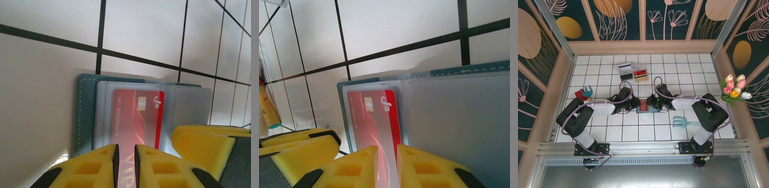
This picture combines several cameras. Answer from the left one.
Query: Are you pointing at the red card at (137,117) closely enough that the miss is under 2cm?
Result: Yes.
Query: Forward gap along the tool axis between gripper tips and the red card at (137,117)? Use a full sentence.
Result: The forward distance from the fingertips along the tool axis to the red card at (137,117) is 2.9cm.
